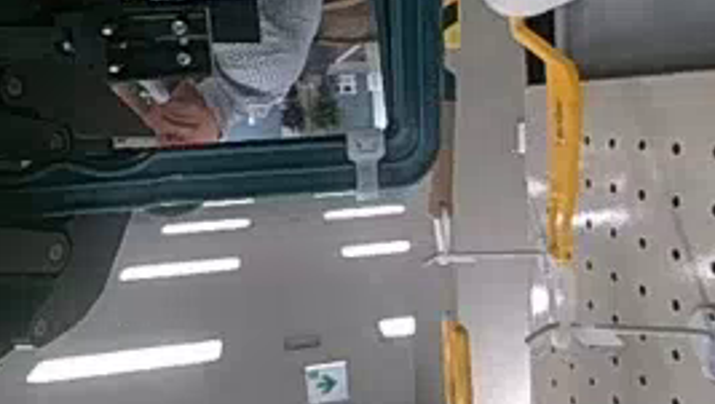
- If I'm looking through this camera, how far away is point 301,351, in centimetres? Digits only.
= 331.7
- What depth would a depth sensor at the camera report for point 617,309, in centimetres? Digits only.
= 36.8
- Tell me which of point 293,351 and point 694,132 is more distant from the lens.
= point 293,351
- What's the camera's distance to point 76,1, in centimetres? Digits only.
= 23.7
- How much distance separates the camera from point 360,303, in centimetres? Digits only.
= 348.4
